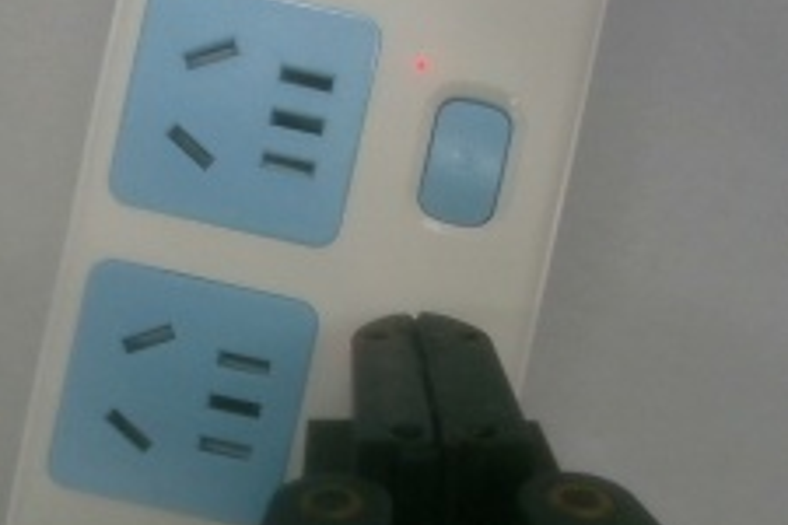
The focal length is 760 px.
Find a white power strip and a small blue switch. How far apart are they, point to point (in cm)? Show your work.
White power strip: pixel (348, 57), depth ≈ 11.0 cm
Small blue switch: pixel (457, 190), depth ≈ 11.1 cm
Gap in the image plane ≈ 2.5 cm
Depth gap = 11.1 − 11.0 = 0.1 cm
Distance = √(gap in the image plane² + depth gap²) = √(2.5² + 0.1²) = 2.5 cm
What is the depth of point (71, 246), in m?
0.11
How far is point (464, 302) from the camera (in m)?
0.11
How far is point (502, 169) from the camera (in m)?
0.11
